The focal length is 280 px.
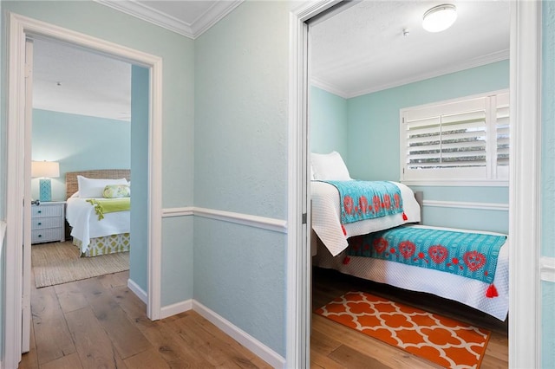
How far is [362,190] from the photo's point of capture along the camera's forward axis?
98.1 inches

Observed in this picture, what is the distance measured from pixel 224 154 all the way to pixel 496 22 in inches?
102

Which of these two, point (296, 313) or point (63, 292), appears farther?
point (63, 292)

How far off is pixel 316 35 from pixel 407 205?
2.06m

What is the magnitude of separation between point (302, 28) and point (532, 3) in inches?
41.1

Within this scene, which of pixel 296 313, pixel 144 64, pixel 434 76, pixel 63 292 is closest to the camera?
pixel 296 313

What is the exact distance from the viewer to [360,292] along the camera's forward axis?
2.90m

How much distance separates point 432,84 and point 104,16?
138 inches

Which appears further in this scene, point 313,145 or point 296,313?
point 313,145

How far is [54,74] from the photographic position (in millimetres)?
3705

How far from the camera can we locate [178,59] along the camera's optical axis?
241 centimetres

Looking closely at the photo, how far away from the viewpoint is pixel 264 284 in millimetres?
1827

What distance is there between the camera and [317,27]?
2.54 m

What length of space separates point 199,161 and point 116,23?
1164mm

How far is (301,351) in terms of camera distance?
163 cm

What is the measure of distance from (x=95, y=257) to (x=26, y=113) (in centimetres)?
293

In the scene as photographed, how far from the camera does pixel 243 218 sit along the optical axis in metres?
1.96

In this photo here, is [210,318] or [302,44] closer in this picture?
[302,44]

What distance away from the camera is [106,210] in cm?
427

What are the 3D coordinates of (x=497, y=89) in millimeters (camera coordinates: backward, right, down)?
(-3078, 2382, -1029)

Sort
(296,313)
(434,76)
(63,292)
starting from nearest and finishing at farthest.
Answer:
(296,313)
(63,292)
(434,76)

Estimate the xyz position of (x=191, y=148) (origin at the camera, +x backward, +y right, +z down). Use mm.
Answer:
(-2502, -760, -317)

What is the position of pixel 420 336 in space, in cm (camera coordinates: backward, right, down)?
(-207, 104, 111)
